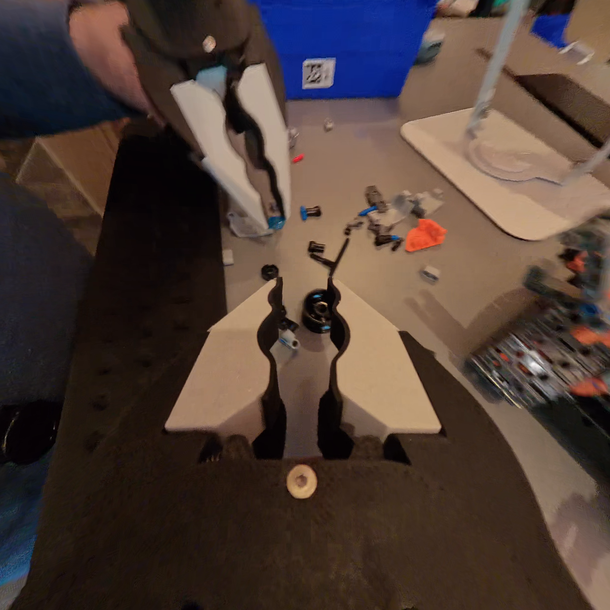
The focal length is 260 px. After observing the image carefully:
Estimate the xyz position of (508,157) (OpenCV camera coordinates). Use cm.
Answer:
(24.5, -17.8, 30.7)

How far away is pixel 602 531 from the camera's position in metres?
0.15

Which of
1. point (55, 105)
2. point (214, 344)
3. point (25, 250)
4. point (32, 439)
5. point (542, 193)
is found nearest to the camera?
point (214, 344)

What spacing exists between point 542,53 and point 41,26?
777mm

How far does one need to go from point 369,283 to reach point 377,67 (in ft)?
1.08

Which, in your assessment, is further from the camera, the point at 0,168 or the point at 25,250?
the point at 0,168

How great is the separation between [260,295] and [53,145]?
0.74m

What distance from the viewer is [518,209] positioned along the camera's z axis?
0.28 meters

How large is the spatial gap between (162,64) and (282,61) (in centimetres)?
24.7

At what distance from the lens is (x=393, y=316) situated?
213 mm

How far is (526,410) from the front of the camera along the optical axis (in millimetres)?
181

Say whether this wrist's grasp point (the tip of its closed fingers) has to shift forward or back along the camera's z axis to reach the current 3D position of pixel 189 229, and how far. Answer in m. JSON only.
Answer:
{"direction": "forward", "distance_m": 0.067}

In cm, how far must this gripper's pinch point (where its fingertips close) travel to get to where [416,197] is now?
17.4

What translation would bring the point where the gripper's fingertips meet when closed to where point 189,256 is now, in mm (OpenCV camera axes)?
(-94, -24, 54)

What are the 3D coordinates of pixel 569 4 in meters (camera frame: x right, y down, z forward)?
(2.306, -2.619, 2.231)

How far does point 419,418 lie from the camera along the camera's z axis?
0.213 ft

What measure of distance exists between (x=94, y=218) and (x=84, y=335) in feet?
6.18

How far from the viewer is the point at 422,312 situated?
21.6 cm

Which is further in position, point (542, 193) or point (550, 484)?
point (542, 193)

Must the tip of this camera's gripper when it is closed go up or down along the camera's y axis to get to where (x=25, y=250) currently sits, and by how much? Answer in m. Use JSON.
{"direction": "up", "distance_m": 0.019}

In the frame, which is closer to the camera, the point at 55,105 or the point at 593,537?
the point at 593,537

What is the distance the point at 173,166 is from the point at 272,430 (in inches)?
10.40

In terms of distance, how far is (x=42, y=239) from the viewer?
17.4cm

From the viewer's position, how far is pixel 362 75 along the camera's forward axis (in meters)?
0.35

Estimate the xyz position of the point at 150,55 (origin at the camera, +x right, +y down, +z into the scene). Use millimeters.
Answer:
(-91, -147, 151)

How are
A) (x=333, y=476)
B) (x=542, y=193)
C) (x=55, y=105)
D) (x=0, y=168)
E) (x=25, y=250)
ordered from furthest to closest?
(x=0, y=168) > (x=542, y=193) > (x=55, y=105) > (x=25, y=250) > (x=333, y=476)

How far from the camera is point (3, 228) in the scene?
0.15 meters
